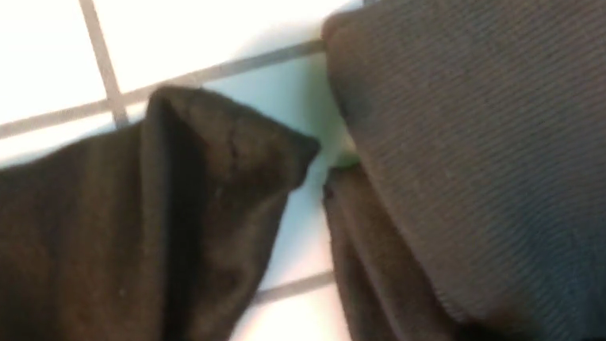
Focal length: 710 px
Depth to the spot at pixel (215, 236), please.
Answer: 0.107 metres
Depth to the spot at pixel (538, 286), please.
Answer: 0.111 metres
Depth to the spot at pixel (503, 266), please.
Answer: 0.110 metres
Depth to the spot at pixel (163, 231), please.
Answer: 0.105 metres
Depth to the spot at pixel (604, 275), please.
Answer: 0.117 metres
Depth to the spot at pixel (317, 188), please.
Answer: 0.119 metres
